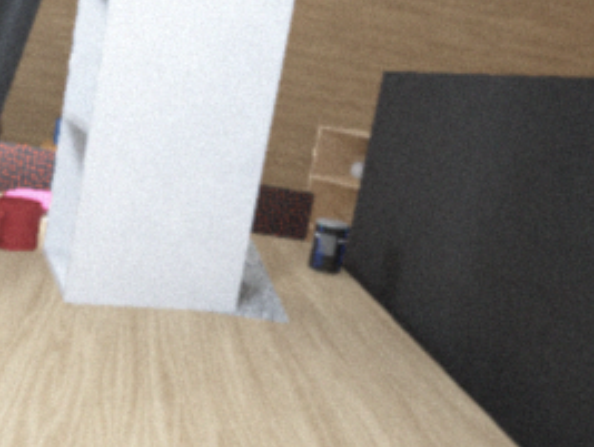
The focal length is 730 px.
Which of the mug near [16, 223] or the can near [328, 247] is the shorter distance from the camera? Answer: the mug
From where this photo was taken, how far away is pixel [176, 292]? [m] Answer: 1.162 m
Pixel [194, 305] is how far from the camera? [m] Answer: 1.181 m
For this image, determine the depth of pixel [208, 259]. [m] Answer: 1.171 m
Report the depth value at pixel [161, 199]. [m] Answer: 1.112 m
